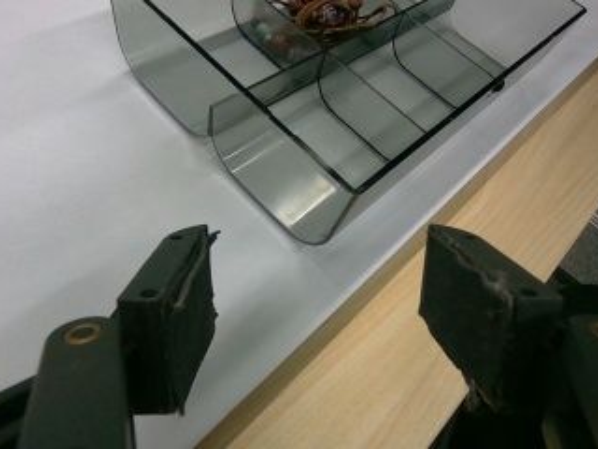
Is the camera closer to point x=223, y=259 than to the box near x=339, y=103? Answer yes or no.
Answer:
Yes
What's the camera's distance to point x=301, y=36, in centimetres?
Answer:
It's roughly 18.1 cm from the lens.
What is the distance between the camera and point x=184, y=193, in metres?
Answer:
0.153 m from the camera.
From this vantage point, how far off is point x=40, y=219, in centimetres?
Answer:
It's about 13.4 cm away.
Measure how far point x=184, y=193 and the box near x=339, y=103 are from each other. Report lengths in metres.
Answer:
That's roughly 0.086 m.
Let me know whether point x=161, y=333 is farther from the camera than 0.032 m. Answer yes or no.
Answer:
Yes
